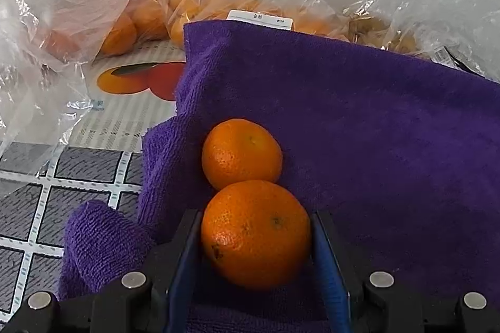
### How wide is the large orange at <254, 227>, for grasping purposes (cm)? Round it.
4 centimetres

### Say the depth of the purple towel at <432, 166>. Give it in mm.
194 millimetres

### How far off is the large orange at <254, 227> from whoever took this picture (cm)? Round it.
10 centimetres

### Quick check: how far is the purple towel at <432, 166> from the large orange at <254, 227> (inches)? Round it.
6 inches

